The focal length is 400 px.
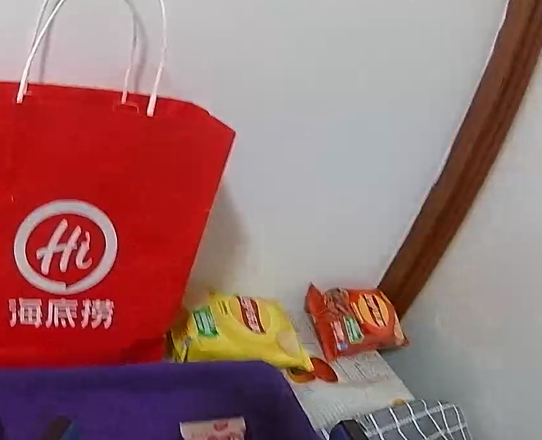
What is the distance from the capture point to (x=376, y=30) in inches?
17.65

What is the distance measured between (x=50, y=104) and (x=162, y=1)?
0.16 metres

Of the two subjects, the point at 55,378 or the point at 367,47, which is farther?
the point at 367,47

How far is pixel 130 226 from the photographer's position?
30.1 cm

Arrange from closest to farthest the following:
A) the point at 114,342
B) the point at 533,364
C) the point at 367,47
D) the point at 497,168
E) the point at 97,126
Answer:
the point at 97,126 → the point at 114,342 → the point at 367,47 → the point at 533,364 → the point at 497,168

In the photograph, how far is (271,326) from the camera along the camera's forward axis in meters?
0.50

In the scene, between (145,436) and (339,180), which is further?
(339,180)

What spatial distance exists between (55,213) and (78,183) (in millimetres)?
29

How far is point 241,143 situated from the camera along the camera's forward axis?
0.44 metres

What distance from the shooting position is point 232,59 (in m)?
0.39

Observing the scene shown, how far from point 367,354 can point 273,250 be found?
23.6 cm

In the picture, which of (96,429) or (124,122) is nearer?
(124,122)

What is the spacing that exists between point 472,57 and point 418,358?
1.778 feet

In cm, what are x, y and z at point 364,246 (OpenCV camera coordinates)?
(15.6, 4.0, 65.3)

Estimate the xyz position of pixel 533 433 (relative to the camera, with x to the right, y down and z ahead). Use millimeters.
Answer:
(437, 292, 465)

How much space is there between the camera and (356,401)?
1.561ft

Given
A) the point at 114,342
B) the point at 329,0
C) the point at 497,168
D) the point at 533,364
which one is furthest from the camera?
the point at 497,168

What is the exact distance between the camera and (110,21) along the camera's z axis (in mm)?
305

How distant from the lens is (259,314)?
502mm

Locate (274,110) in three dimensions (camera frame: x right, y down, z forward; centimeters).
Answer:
(0.7, -12.5, 44.2)

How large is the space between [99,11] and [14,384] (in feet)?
1.12

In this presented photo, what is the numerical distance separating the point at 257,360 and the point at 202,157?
9.61 inches

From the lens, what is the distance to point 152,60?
34.6 centimetres
